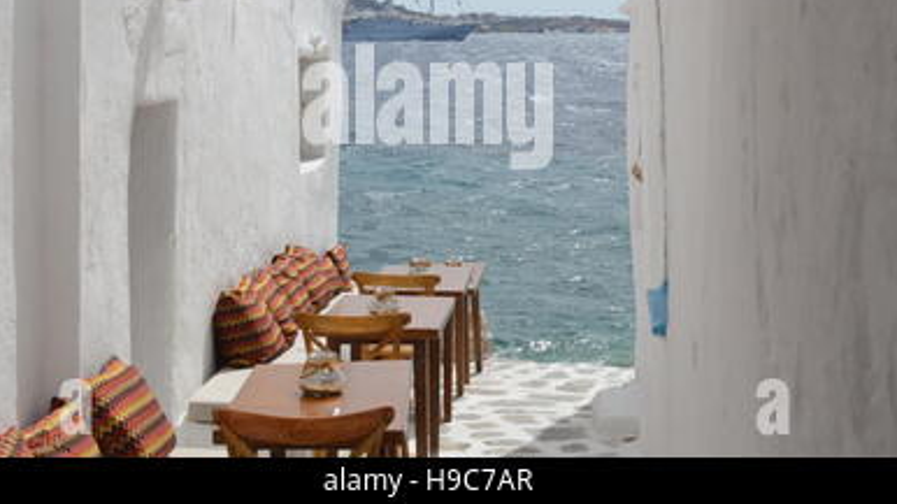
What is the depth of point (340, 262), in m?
12.242
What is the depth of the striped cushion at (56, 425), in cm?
524.6
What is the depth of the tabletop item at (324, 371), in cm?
583.6
